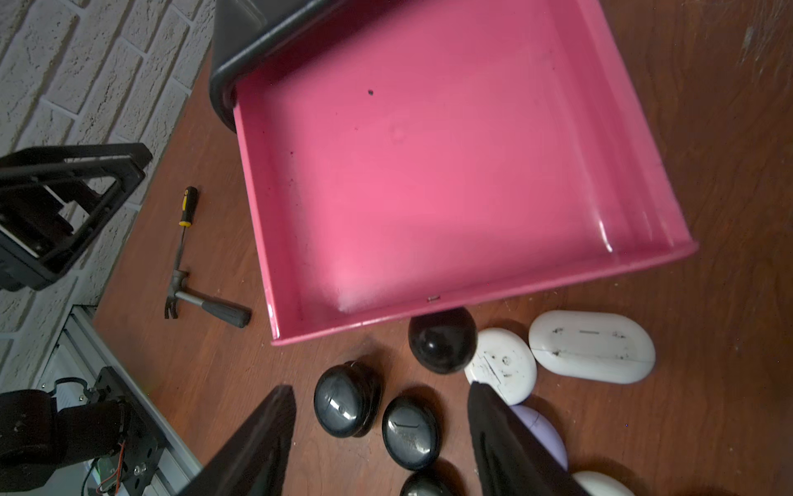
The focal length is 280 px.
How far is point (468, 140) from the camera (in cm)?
13.7
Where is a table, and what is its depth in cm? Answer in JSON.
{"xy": [707, 129], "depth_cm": 19.6}
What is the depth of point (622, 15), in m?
0.24
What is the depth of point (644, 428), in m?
0.17
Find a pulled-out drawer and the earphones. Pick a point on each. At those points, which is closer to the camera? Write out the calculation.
Pulled-out drawer: pixel (428, 172), depth: about 14.3 cm
Earphones: pixel (500, 364), depth: about 19.8 cm
Comparison: 14.3 < 19.8
Answer: pulled-out drawer
